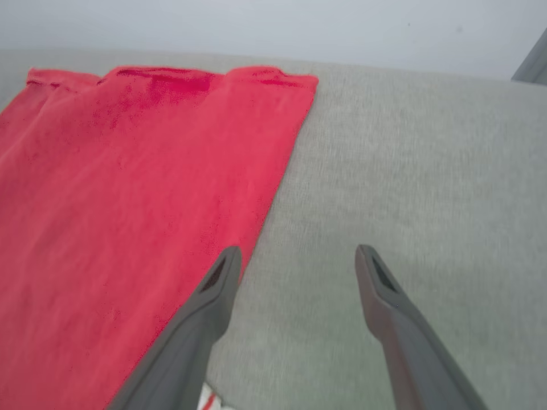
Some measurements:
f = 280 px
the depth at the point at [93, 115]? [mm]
286 mm
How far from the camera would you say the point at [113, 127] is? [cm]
28.6 cm
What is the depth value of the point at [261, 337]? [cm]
19.7 cm
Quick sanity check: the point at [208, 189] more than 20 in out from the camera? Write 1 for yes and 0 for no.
0
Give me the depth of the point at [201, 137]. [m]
0.271 m
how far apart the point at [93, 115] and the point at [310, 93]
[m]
0.217 m
